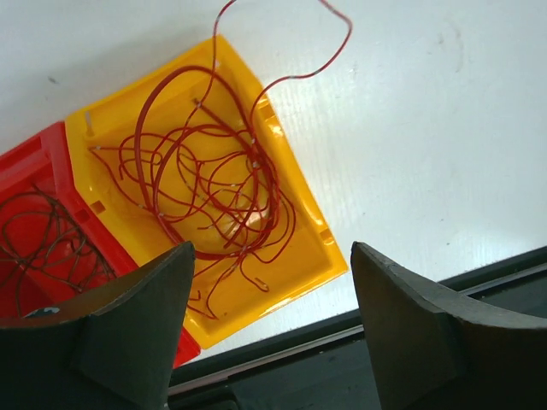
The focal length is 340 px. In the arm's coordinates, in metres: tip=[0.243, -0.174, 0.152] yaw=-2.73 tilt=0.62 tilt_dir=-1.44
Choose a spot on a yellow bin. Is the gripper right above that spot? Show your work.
Yellow bin: at (312, 260)
Where the gripper would land: (242, 184)
Gap right in the picture ~ 0.043 m
Gap up in the picture ~ -0.045 m
Picture right, in the arm's axes = (cos(yaw), sin(yaw)) = (cos(-2.73), sin(-2.73)) = (-0.916, -0.400)
Picture up, in the arm's axes = (-sin(yaw), cos(yaw)) = (0.400, -0.916)
Move = gap right * picture right + gap up * picture up = 0.043 * (-0.916, -0.400) + (-0.045) * (0.400, -0.916) = (-0.057, 0.024) m
New position = tip + move = (0.243, -0.174) + (-0.057, 0.024) = (0.186, -0.150) m
Distance to move = sqrt((-0.057)**2 + 0.024**2) = 0.062 m
Lined up (within 0.02 m)? 0.062 >= 0.02, so no
